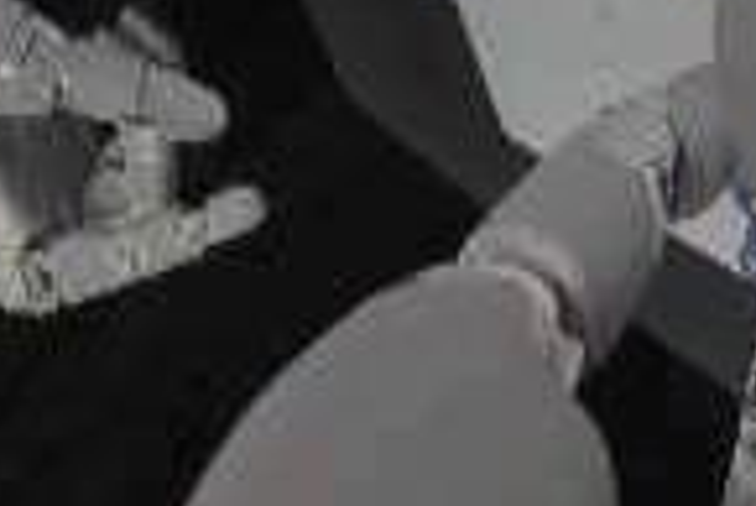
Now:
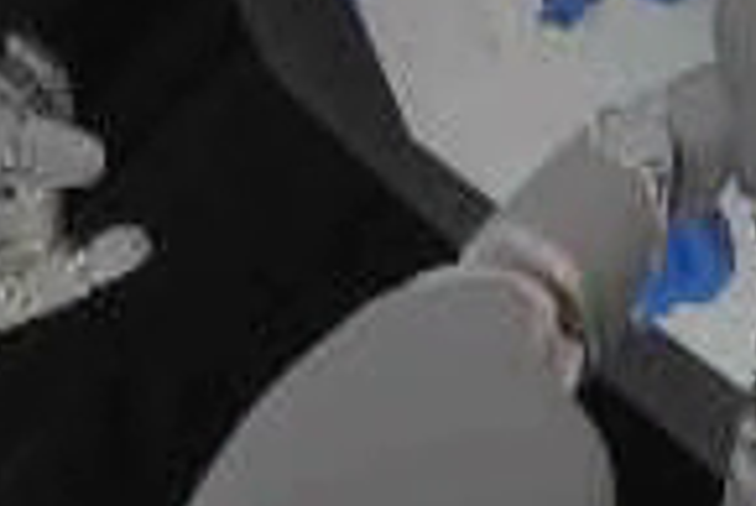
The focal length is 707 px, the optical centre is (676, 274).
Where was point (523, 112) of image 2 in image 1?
[642, 74]
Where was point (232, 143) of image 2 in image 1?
[309, 181]
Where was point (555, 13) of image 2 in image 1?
out of view
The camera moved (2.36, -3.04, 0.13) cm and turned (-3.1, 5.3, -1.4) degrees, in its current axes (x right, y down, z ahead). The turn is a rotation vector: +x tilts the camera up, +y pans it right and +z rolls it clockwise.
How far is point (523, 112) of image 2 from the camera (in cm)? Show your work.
In image 1: (642, 74)
Lens distortion: too large to triangulate
Estimated depth ≈ 28.7 cm
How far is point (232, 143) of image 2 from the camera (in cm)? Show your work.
In image 1: (309, 181)
Lens distortion: too large to triangulate
Estimated depth ≈ 120.9 cm
